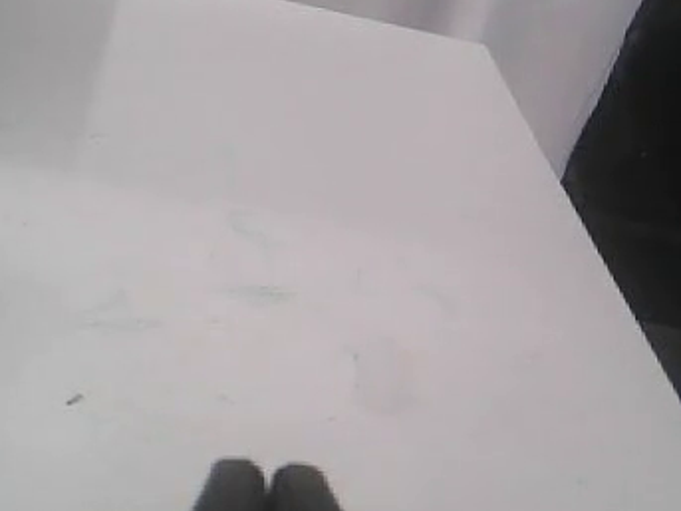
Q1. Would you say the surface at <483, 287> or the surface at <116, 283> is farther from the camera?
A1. The surface at <483, 287>.

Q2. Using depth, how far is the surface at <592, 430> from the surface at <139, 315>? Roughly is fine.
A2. 20 centimetres.

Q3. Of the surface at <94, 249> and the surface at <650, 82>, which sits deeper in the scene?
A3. The surface at <650, 82>.

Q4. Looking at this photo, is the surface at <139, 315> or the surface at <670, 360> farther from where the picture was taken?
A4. The surface at <670, 360>.

